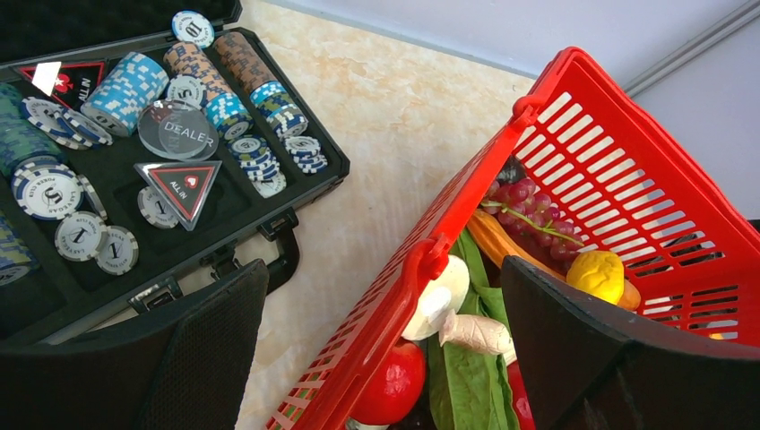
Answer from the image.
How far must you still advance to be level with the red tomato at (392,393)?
0.2 inches
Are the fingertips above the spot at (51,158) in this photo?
no
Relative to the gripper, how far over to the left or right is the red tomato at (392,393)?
0.2 inches right
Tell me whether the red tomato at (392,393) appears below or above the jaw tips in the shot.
below
